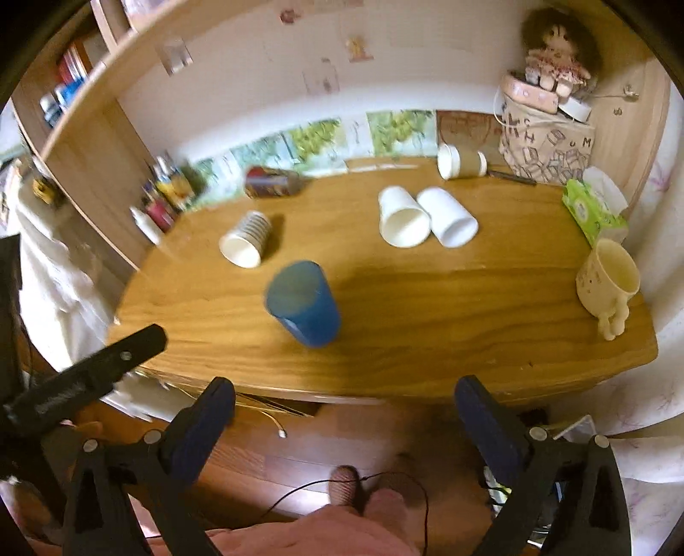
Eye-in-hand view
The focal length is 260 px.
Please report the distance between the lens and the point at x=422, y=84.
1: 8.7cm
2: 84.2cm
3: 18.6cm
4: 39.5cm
4
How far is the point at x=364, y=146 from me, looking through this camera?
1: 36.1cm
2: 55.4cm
2
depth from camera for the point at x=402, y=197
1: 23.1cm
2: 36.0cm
2
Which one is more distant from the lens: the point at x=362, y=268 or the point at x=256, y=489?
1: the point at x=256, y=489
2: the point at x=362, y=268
1
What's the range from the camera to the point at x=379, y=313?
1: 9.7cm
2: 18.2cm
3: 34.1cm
3
